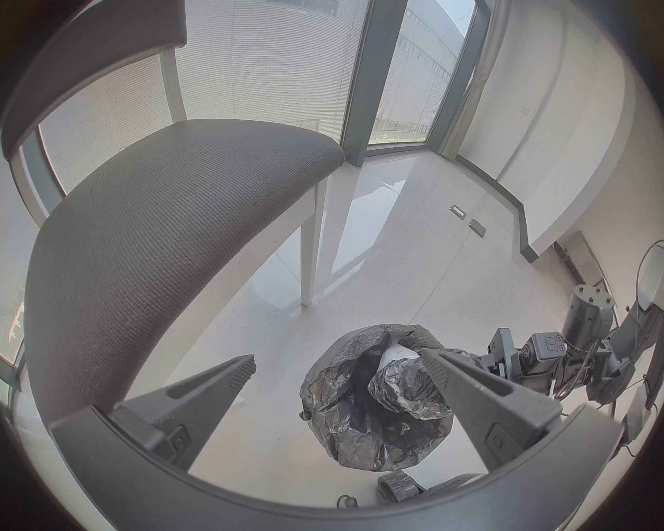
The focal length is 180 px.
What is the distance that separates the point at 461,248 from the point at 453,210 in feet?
1.207

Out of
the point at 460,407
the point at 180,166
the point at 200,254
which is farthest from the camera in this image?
the point at 180,166

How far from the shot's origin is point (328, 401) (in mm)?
209

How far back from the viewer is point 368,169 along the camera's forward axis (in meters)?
1.095

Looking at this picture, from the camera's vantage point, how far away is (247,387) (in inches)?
15.53

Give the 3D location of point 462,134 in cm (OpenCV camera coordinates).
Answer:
(148.9, -149.4, 144.8)

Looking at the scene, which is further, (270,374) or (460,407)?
(270,374)

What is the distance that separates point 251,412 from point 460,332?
0.709 m

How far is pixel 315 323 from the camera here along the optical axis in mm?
502

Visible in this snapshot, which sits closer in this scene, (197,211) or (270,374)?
(197,211)

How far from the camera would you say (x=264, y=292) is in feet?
1.726

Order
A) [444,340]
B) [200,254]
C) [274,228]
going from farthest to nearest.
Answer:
[444,340], [274,228], [200,254]

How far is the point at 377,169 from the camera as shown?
1123mm

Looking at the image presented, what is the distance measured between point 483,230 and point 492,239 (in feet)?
0.281

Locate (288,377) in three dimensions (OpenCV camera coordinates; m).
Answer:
(-0.111, 0.288, 0.411)

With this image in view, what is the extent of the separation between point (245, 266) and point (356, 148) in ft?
3.746

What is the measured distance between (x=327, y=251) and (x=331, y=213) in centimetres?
21.7

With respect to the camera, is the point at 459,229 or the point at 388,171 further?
the point at 388,171

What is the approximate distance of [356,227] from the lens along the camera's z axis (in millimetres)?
751

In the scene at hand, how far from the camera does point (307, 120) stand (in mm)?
780

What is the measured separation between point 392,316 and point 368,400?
0.326 meters

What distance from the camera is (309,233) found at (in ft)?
0.917

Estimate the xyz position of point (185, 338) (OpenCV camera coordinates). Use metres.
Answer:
(-0.114, 0.057, 0.109)
